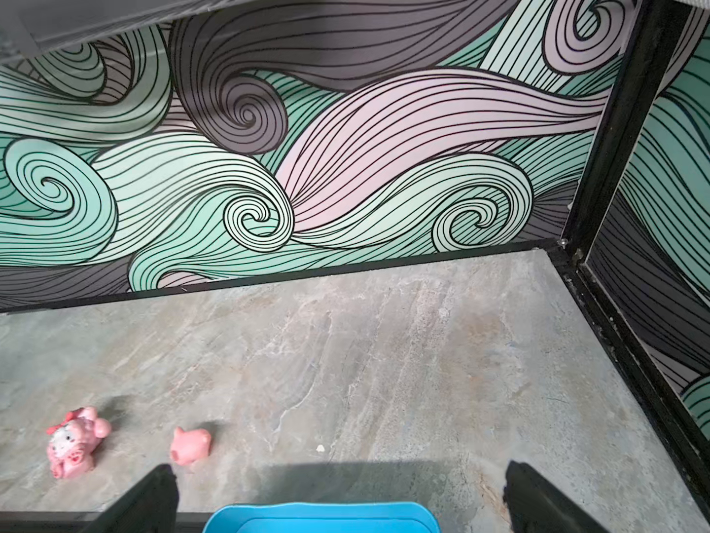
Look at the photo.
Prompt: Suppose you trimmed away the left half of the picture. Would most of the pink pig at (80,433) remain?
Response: no

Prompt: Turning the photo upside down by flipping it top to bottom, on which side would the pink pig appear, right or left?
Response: left

